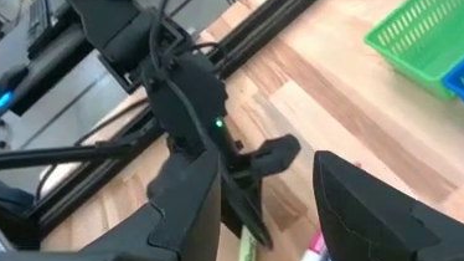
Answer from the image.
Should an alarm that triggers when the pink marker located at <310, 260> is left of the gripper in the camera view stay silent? Yes.
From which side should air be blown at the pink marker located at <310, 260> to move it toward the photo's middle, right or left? Right.
